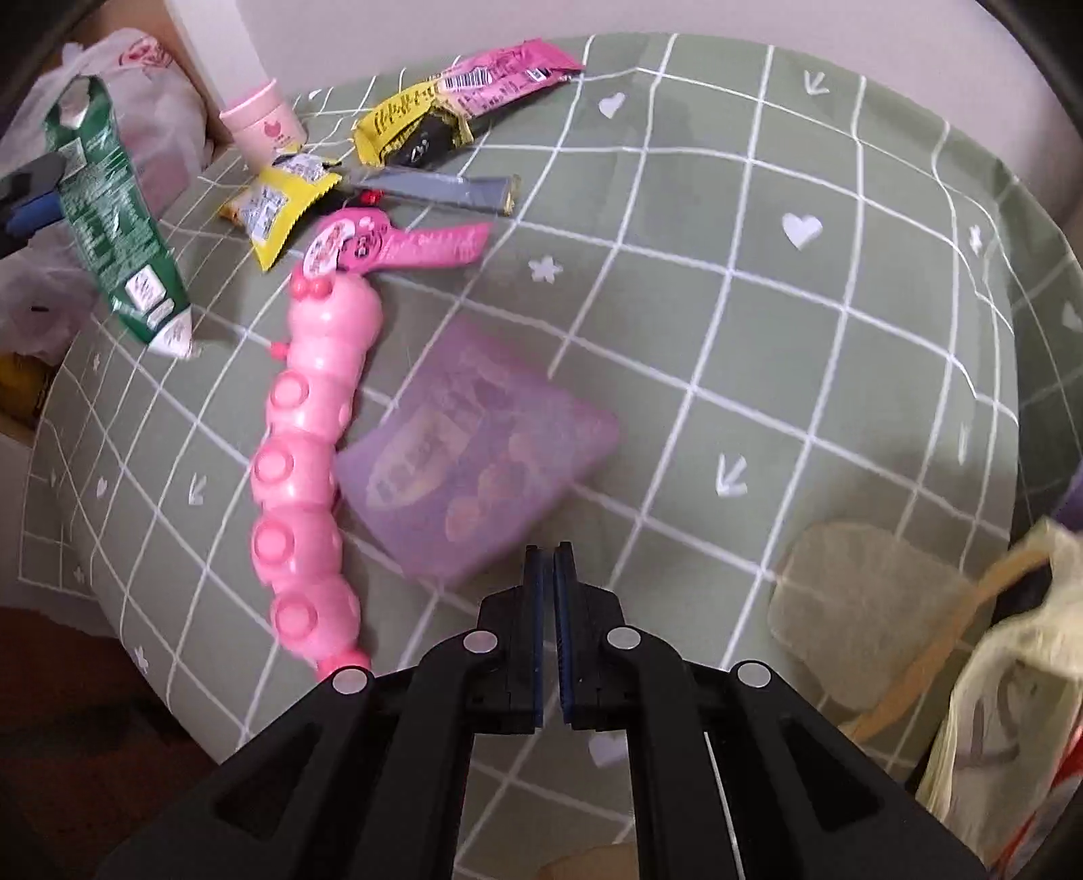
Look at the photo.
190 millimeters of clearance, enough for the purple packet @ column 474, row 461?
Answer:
yes
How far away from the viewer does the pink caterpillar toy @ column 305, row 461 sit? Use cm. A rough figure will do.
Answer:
13 centimeters
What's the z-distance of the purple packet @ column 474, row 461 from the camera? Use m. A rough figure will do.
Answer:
0.13 meters
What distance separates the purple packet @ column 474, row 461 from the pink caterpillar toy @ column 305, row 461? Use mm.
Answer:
60 millimeters
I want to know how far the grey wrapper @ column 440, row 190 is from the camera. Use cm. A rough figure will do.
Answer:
17 centimeters
